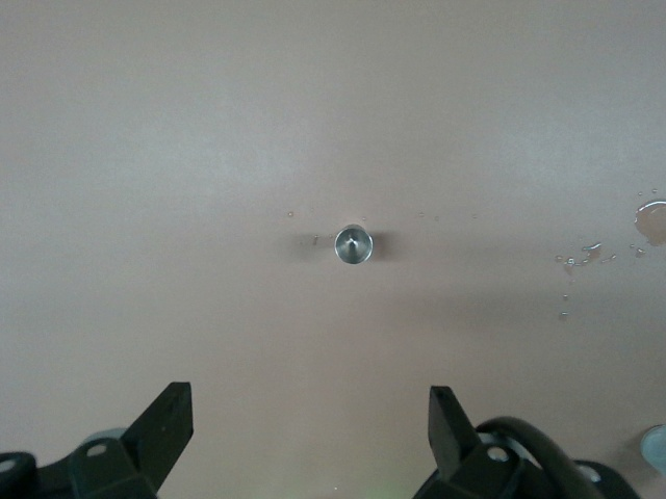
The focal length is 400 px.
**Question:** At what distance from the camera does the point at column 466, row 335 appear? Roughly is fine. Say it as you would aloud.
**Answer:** Sixty-five centimetres

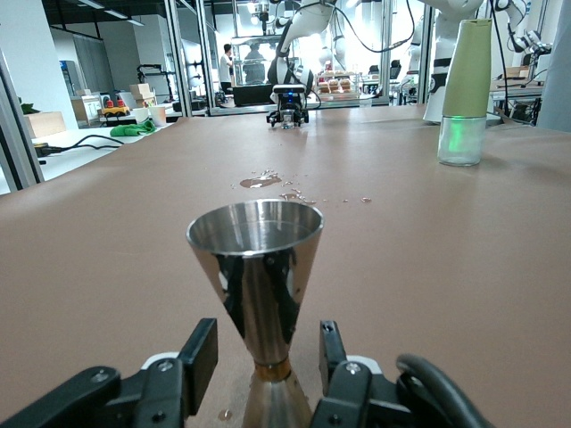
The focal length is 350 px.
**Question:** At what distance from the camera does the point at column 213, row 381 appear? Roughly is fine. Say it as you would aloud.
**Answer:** Twenty centimetres

